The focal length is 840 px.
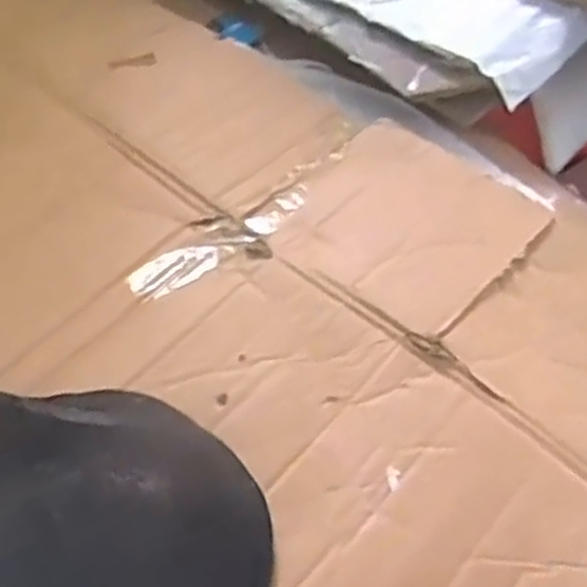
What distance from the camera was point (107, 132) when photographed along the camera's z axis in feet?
2.880

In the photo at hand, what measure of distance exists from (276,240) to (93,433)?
0.271m

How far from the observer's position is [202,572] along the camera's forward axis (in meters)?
0.614

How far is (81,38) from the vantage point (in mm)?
955

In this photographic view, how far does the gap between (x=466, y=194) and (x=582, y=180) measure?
3.497ft

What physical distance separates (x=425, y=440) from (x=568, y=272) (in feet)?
0.797

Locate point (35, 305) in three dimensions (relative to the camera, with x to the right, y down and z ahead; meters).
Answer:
(-0.239, 0.011, 0.761)

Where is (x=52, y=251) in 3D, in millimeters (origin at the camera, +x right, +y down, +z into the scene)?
(-233, -40, 792)

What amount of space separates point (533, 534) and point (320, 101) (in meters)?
0.538

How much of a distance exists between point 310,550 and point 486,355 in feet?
0.787

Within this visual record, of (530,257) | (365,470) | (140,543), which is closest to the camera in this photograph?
(140,543)

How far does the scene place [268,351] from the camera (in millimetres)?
751

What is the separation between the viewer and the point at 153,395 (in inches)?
28.26

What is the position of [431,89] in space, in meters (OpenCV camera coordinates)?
(0.152, -0.228, 0.950)

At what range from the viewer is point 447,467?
2.286ft

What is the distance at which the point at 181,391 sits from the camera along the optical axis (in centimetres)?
72.0

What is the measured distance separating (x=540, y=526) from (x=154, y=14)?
0.715 m

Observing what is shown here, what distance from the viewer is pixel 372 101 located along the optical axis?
989mm

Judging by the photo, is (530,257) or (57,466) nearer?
(57,466)

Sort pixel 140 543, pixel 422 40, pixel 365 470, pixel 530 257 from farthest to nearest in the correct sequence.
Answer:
1. pixel 422 40
2. pixel 530 257
3. pixel 365 470
4. pixel 140 543

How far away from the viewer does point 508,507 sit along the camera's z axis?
2.246 feet

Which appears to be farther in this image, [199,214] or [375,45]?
[375,45]
